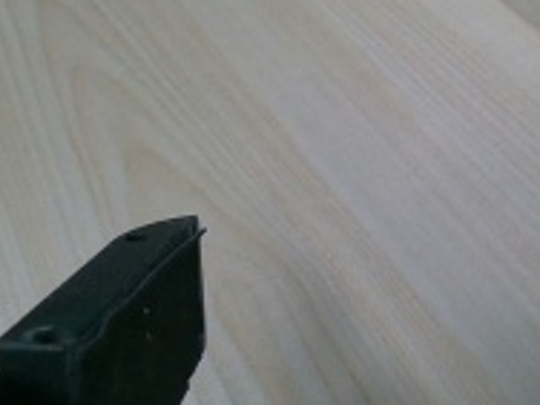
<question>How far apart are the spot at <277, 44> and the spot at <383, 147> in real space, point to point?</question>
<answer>52 mm</answer>
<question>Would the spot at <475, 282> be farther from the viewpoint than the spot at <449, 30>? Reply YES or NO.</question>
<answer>NO</answer>
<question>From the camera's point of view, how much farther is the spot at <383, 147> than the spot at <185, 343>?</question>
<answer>70 mm</answer>
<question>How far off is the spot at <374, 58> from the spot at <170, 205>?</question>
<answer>70 mm</answer>
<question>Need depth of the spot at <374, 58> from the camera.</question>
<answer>179 mm</answer>
